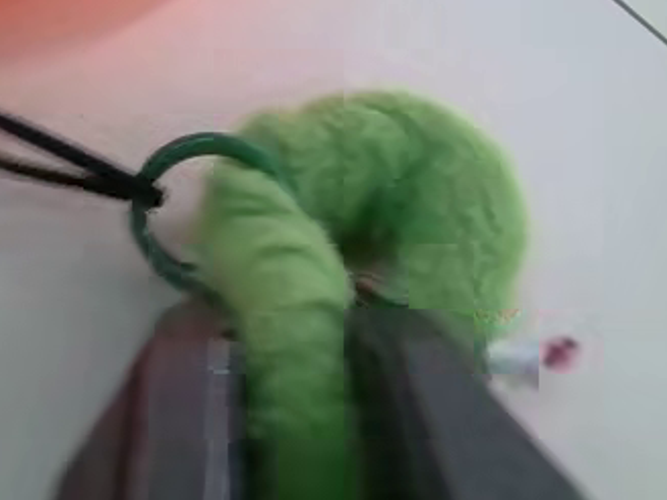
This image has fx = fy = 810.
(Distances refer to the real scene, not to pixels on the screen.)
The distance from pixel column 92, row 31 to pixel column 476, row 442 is 10.4 cm.
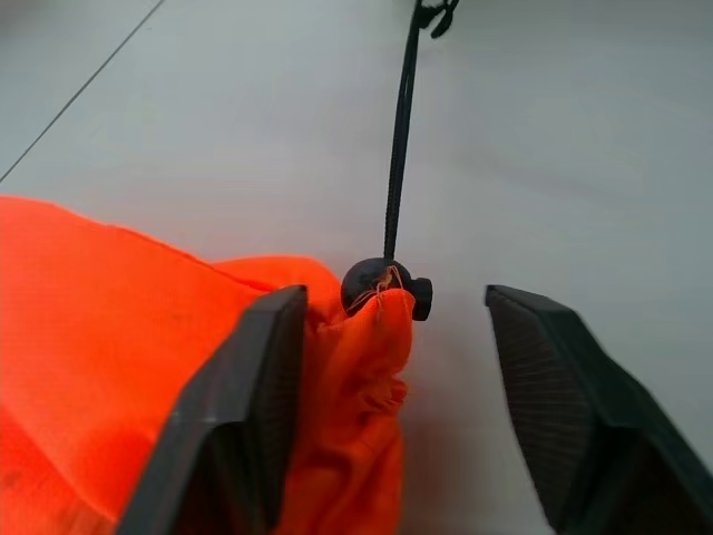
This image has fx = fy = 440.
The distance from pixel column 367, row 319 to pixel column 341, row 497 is 3.5 cm.
